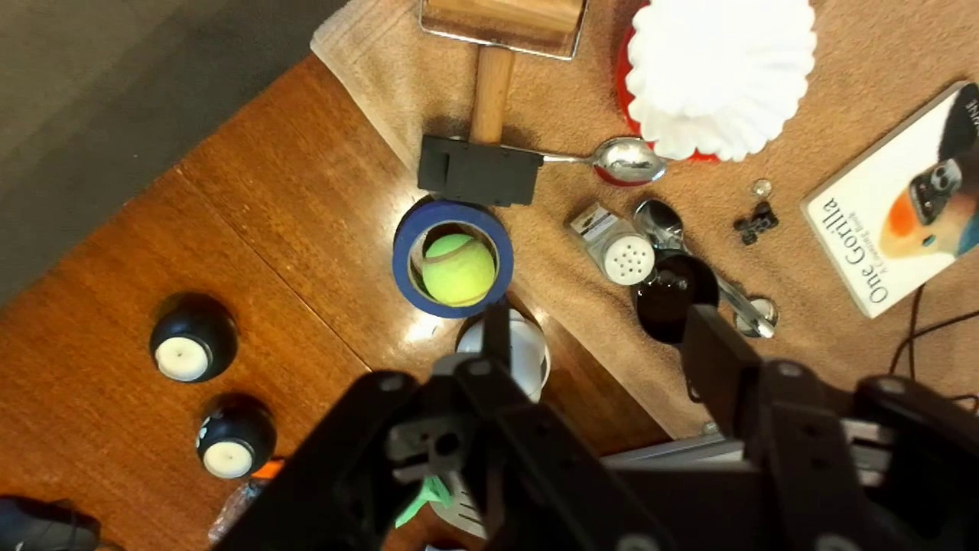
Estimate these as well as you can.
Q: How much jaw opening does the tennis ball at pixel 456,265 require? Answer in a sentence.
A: For the tennis ball at pixel 456,265, the width is 6.2 cm.
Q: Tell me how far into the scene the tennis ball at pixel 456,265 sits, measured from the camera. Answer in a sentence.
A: Measured from the camera, the tennis ball at pixel 456,265 is 47.0 cm away.
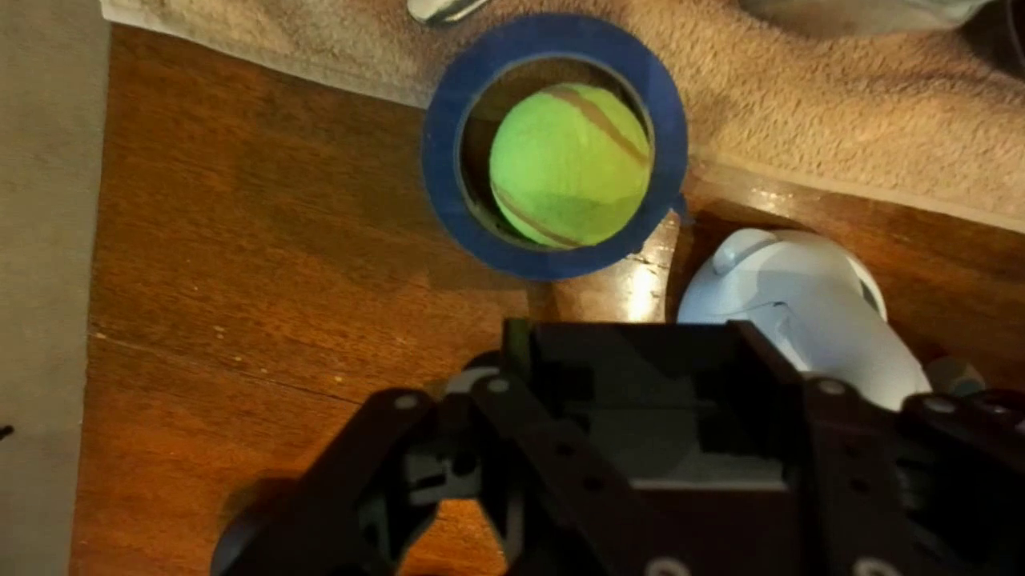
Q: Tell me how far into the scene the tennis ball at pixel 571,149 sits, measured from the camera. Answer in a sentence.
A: Measured from the camera, the tennis ball at pixel 571,149 is 21.5 cm away.
